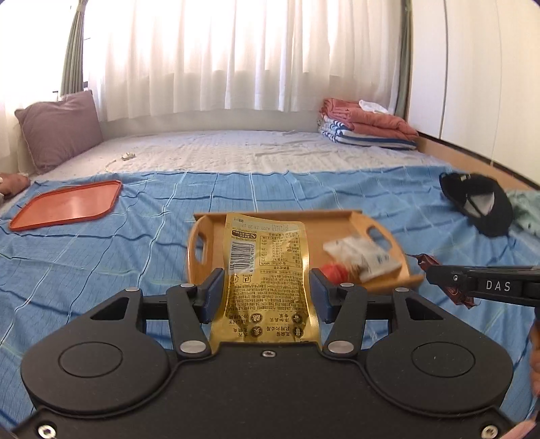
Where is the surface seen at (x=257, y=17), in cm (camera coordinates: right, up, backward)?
(-7.8, 123.7, -124.4)

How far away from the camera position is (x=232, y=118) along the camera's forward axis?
156.5 centimetres

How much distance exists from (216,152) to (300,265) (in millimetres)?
1008

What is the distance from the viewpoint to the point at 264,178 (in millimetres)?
782

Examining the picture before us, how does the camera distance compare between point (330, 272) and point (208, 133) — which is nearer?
point (330, 272)

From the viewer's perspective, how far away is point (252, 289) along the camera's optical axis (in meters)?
0.146

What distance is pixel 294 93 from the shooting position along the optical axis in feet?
4.972

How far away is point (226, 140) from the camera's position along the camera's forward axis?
1.327 m

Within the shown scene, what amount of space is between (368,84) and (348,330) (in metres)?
1.943

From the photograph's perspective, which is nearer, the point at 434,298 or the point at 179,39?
the point at 434,298

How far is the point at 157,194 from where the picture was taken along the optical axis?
634mm

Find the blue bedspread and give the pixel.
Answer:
[101,270]

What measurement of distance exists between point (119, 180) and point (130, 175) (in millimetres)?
42

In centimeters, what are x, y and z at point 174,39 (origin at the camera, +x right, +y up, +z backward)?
(-59.9, 110.3, -124.0)

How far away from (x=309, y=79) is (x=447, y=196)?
1.252m

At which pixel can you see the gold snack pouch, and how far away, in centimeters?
(267, 270), 15.6 centimeters

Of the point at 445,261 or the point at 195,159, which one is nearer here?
the point at 445,261

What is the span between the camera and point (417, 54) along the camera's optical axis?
4.027 ft

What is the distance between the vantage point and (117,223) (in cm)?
49.1
